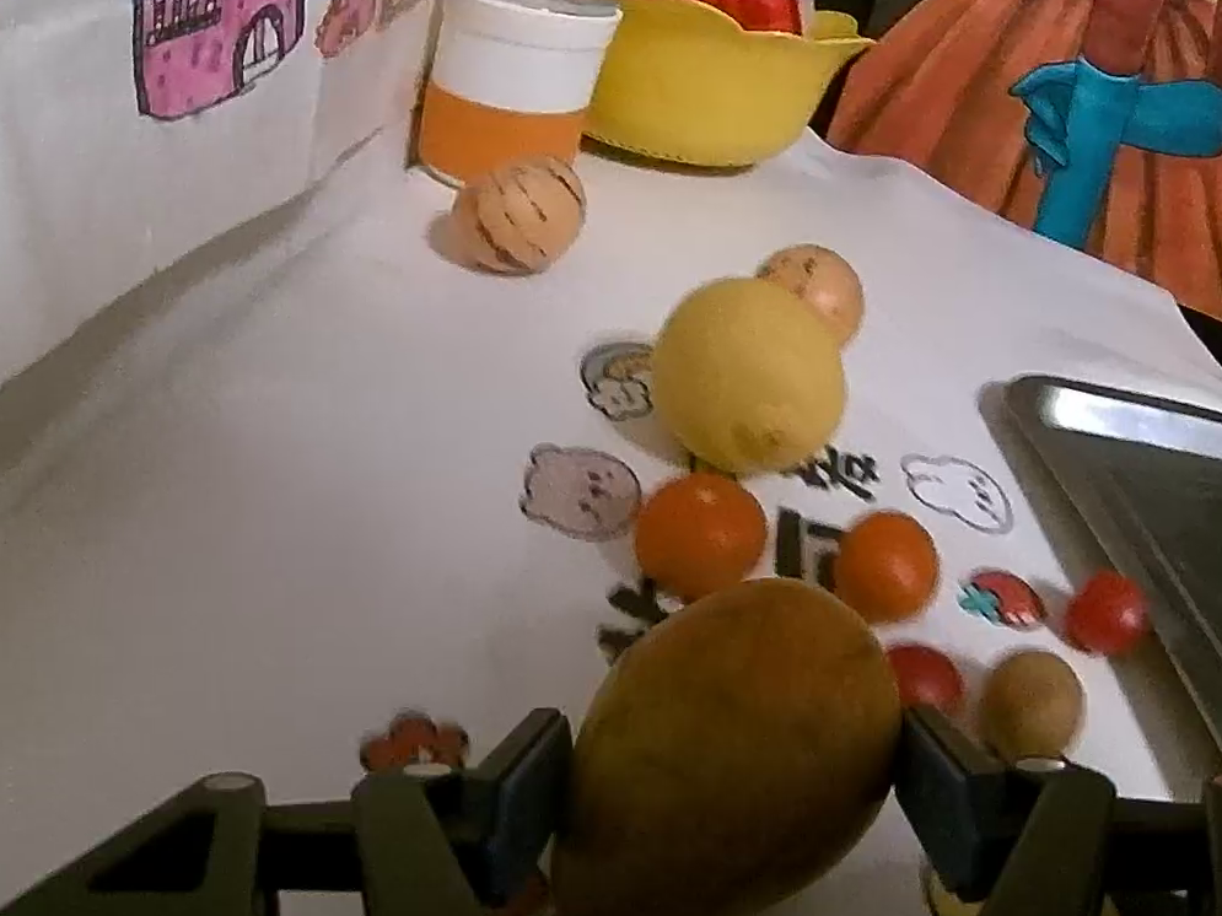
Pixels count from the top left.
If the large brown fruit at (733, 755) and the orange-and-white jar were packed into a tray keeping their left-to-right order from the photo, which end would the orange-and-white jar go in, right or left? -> Left.
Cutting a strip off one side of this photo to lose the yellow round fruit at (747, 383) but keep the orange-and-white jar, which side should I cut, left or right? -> Right.
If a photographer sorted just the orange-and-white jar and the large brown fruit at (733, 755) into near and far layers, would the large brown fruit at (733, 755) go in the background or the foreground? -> The foreground.
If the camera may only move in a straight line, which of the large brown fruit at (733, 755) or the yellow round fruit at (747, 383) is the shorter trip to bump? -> The large brown fruit.
